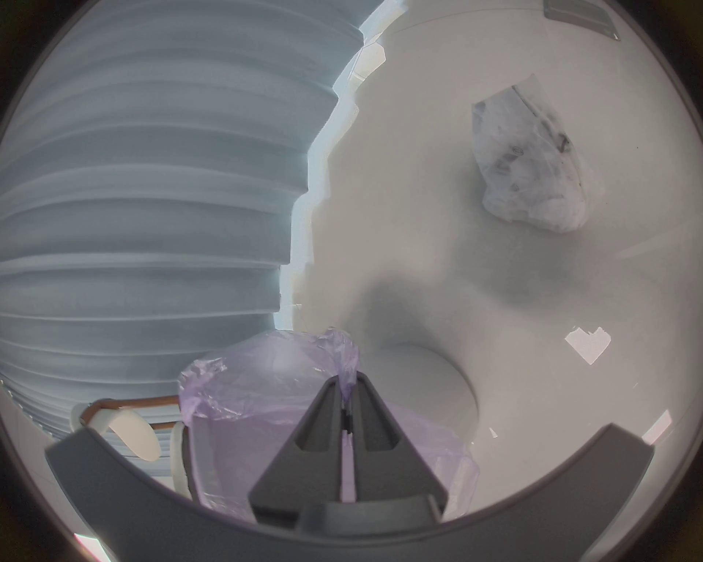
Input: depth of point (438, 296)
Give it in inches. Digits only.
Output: 8.5
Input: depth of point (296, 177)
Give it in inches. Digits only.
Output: 17.0
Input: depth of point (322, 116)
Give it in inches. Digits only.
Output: 14.6
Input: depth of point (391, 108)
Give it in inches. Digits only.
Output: 10.1
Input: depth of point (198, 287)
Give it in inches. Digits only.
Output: 19.1
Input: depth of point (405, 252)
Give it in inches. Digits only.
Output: 10.1
